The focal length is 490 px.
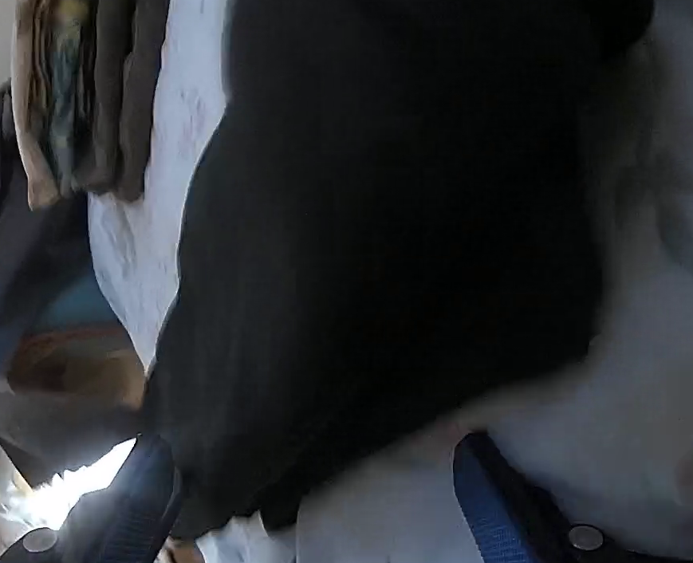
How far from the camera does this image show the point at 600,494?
8.6cm

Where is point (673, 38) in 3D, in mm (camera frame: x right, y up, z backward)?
(57, 43, -64)

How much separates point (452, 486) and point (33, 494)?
3235 millimetres

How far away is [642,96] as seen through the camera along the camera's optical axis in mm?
72

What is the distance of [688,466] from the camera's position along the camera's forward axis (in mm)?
69

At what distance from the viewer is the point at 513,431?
0.107 m

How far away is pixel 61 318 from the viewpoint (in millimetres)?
551

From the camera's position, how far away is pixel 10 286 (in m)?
0.550

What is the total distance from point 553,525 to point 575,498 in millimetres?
11

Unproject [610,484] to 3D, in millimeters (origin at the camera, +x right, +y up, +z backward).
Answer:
(55, -40, -84)

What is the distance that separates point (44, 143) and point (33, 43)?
0.360 ft

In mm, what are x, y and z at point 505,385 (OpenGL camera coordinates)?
(36, -23, -106)

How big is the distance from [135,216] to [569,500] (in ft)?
1.747

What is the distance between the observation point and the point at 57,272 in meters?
0.596

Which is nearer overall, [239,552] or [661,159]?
[661,159]

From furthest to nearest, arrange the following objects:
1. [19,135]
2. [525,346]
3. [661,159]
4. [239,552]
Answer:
[19,135] → [239,552] → [525,346] → [661,159]

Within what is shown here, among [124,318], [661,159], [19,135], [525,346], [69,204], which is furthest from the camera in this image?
[69,204]

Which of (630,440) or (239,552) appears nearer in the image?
(630,440)

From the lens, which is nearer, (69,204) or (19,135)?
(19,135)

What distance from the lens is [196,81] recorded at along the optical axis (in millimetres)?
306

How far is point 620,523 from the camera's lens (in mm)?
81

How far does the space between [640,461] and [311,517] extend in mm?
148

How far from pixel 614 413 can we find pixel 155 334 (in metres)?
0.490
